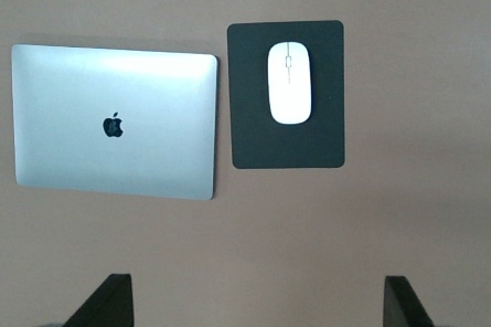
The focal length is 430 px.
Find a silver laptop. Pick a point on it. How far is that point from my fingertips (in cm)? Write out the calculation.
Where the fingertips would meet: pixel (258, 298), depth ≈ 16.4 cm
Silver laptop: pixel (110, 120), depth ≈ 62.3 cm
Ahead = object depth - fingertip depth = 62.3 - 16.4 = 45.9 cm
Right of the fingertips ≈ -24.4 cm
Down from the fingertips ≈ -8.5 cm
Total distance = sqrt(ahead^2 + right^2 + down^2) = sqrt(45.9^2 + (-24.4)^2 + (-8.5)^2) = 52.7 cm
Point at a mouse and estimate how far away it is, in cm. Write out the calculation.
Position in the image: (287, 64)
Edge pixels: (289, 42), (289, 124)
Span in pixels = 124 - 42 = 82 px
Physical span ≈ 11.2 cm
Distance = focal length * physical span / span in pixels = 430 * 11.2 / 82 = 58.7 cm
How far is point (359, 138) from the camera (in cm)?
61.6
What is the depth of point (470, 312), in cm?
64.4
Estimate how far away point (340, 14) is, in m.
0.593
